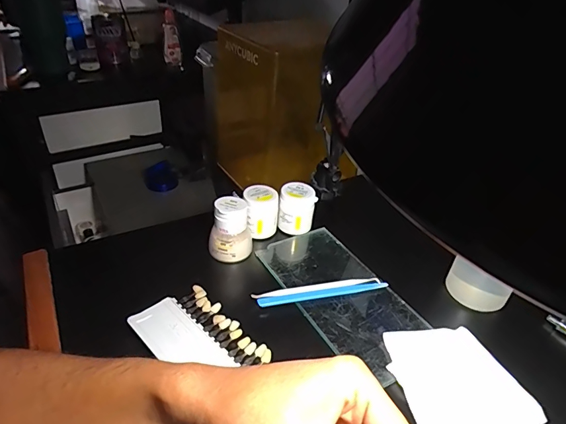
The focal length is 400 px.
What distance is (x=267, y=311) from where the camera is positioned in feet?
1.308

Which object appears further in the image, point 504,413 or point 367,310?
point 367,310

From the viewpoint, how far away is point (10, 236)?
136.1 cm

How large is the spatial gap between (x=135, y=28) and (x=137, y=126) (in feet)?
1.080

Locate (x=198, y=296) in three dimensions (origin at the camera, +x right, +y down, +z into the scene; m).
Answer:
(-0.085, 0.085, 0.395)

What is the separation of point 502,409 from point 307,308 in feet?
0.585

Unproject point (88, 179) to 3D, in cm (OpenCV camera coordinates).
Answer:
(-51.4, -8.5, 103.0)

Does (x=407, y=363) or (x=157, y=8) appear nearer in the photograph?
(x=407, y=363)

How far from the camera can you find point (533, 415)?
1.064ft

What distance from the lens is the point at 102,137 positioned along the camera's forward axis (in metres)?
1.023

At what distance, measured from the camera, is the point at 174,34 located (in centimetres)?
93.0

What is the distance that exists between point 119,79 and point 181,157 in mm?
239

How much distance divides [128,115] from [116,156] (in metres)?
0.116

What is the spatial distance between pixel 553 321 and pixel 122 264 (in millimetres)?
473

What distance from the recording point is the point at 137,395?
22.2 centimetres

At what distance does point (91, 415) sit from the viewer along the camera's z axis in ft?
0.751

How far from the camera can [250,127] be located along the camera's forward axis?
3.626 ft

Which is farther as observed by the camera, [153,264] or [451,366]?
[153,264]

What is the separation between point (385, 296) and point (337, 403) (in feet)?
0.769

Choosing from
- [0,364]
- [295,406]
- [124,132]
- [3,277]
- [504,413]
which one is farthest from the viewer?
[3,277]

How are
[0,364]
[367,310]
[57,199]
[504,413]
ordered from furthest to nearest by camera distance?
[57,199], [367,310], [504,413], [0,364]

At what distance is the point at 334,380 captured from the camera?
0.211 metres

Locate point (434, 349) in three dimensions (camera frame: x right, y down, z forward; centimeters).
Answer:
(13.6, 12.4, 36.8)
